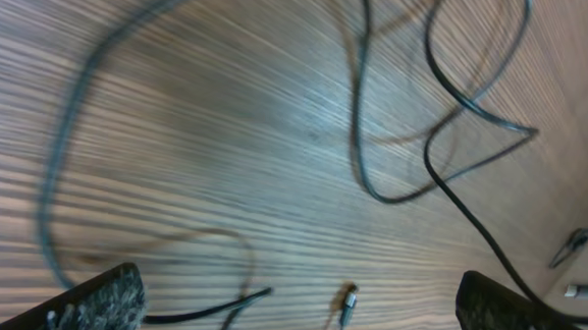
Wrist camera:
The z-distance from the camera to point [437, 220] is 28.4 centimeters.
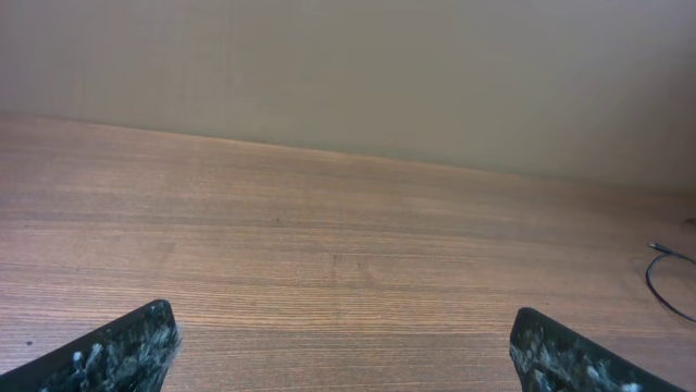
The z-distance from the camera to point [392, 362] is 28.5 centimeters.
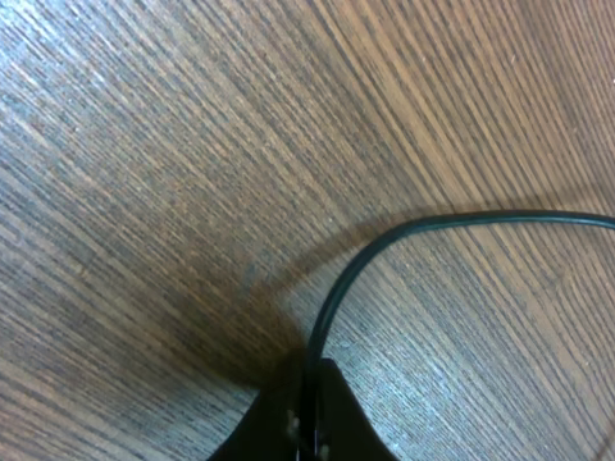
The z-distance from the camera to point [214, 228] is 8.6 centimeters.
